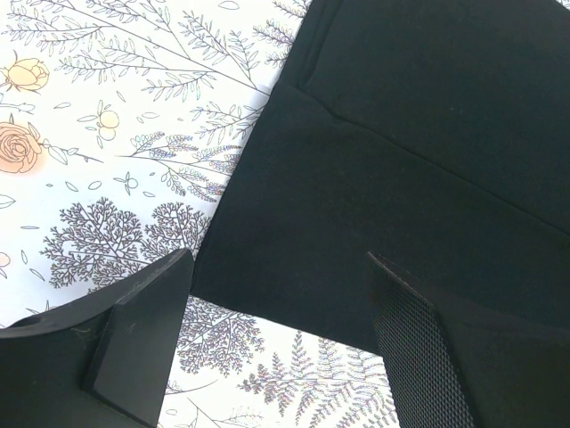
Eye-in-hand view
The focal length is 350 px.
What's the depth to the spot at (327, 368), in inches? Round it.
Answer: Approximately 9 inches
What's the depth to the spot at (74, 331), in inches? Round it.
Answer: Approximately 3 inches
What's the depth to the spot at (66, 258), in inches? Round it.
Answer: Approximately 8 inches
